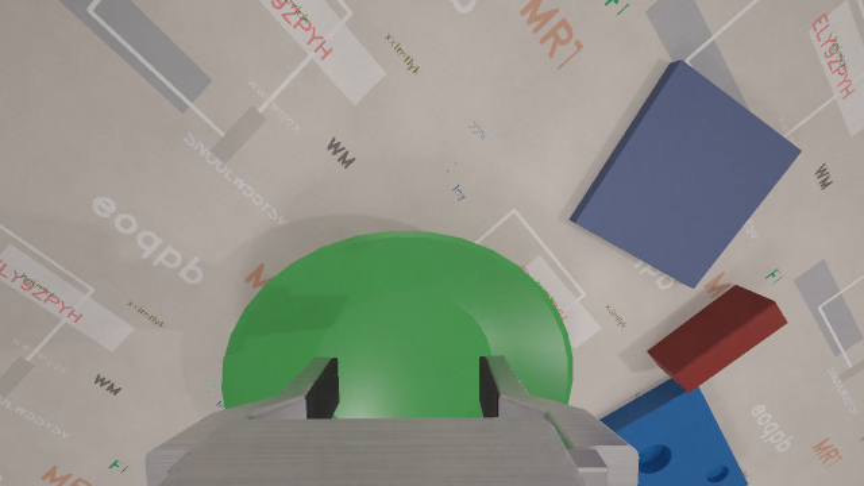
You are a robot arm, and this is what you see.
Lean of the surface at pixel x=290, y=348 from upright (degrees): 63°
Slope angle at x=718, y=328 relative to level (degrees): 90°
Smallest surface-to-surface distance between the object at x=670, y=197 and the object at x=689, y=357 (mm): 23 mm
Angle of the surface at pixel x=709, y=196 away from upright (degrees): 90°
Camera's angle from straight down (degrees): 18°
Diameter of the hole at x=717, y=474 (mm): 16 mm
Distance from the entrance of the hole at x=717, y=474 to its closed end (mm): 4 mm
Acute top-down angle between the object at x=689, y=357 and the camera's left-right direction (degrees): 43°
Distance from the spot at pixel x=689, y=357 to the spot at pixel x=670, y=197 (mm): 92 mm
